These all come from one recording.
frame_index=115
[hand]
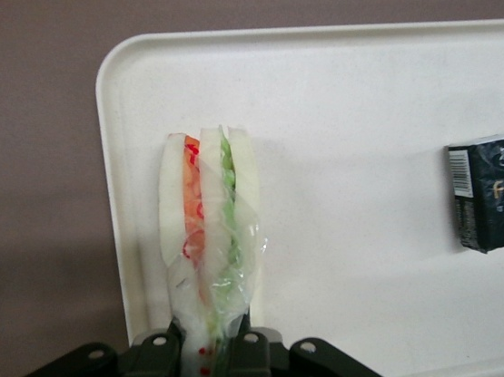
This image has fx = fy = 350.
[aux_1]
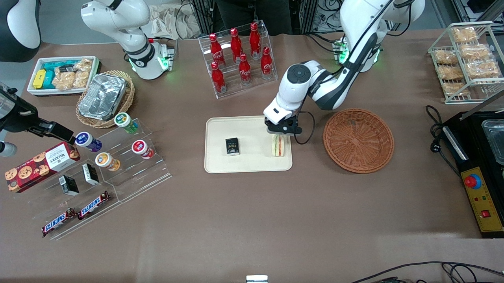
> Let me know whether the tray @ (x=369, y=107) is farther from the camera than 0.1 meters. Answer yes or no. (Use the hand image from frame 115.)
yes
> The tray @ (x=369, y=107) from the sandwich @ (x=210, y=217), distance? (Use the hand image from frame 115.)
0.148 meters
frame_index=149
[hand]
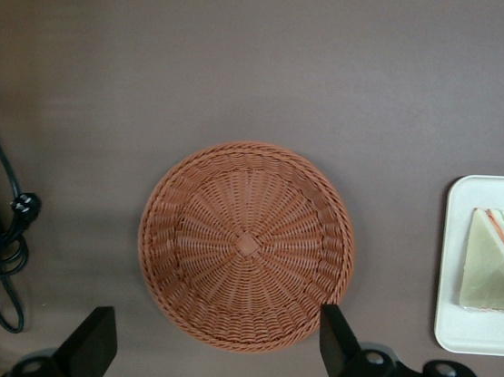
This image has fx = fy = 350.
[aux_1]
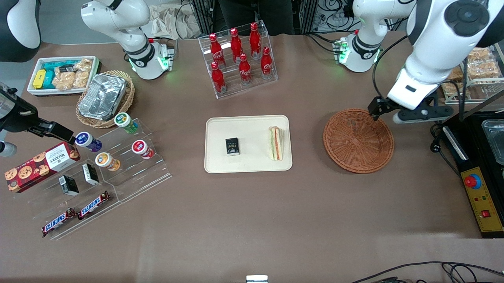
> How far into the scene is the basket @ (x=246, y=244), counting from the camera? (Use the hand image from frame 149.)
0.514 meters
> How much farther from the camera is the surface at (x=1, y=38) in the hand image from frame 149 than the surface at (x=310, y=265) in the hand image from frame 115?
0.296 meters
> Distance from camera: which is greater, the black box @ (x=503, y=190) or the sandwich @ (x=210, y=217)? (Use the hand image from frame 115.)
the black box
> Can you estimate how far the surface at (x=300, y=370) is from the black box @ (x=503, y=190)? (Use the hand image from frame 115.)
0.190 meters
